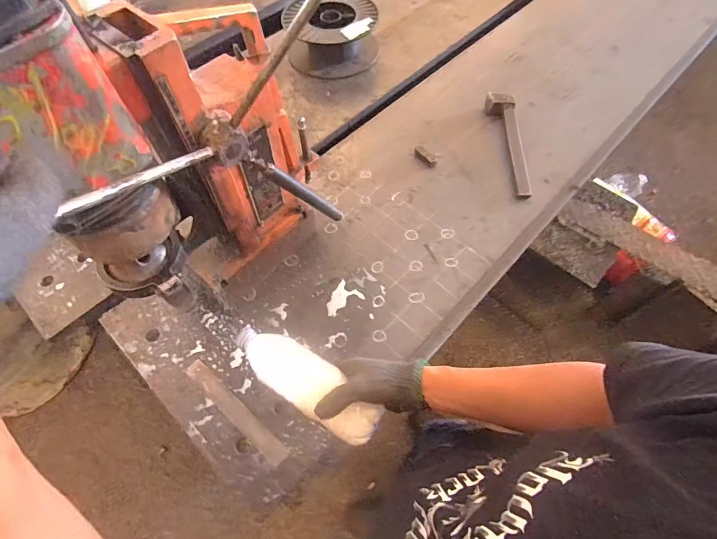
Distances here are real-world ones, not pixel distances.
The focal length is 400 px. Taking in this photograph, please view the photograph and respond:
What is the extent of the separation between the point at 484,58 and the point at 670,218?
174.9cm

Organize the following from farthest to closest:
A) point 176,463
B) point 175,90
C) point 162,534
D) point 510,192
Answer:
point 176,463 → point 162,534 → point 510,192 → point 175,90

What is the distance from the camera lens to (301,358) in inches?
22.40

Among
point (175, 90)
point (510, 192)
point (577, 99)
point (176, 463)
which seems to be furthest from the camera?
point (176, 463)

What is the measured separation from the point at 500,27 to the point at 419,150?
1.809ft

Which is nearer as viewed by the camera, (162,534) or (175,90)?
(175,90)

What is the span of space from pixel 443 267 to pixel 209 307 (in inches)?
18.31

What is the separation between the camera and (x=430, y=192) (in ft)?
2.95

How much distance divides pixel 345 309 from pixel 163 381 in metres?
0.34

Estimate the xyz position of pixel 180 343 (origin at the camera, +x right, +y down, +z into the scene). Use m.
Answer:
(-0.324, 0.134, 0.724)

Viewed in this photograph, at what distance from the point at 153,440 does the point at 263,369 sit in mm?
1121

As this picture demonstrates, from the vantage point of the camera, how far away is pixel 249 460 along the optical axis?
631mm

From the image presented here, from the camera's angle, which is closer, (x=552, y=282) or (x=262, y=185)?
(x=262, y=185)

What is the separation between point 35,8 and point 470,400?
1.788ft

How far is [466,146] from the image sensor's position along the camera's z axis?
0.95 metres

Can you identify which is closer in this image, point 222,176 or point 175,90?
point 175,90

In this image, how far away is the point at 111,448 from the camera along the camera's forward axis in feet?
4.53

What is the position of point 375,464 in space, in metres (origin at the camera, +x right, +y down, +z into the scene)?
(0.055, 0.633, 1.290)

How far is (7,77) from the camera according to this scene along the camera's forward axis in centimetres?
30.7

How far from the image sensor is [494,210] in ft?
2.85

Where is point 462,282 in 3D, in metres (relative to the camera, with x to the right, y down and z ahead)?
(0.204, 0.025, 0.781)

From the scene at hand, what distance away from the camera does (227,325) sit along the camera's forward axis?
0.74m

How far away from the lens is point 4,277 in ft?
0.67
